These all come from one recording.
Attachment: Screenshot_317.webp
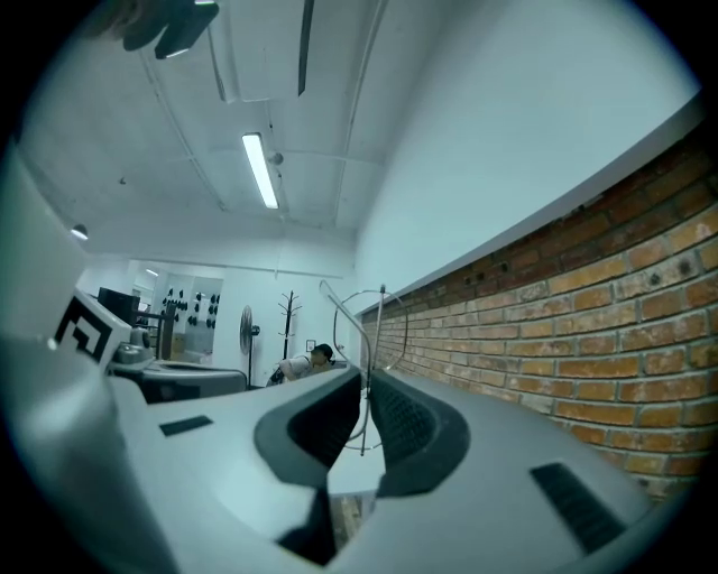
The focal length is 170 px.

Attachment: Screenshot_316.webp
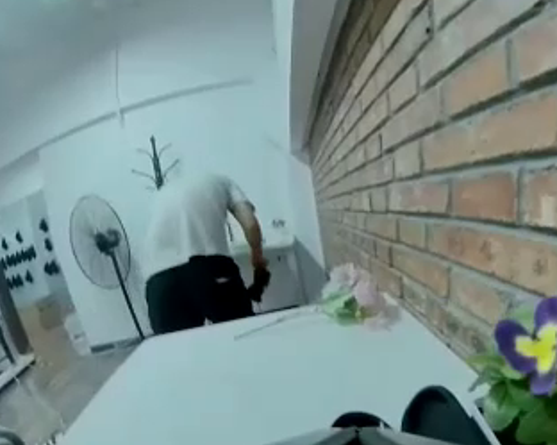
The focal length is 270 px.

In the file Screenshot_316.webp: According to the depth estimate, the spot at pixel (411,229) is 0.43 m from the camera.
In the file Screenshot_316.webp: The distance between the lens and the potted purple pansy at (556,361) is 0.07 m.
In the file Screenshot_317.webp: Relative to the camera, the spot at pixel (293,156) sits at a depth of 1.91 m.
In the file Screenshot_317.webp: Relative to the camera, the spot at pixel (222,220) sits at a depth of 2.96 m.
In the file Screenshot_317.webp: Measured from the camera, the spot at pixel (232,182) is 2.27 m away.
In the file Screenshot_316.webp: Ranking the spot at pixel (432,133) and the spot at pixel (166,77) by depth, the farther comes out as the spot at pixel (166,77).
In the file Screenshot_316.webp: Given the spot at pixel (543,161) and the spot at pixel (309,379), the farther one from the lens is the spot at pixel (309,379).
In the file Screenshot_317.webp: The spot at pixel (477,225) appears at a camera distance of 0.50 m.
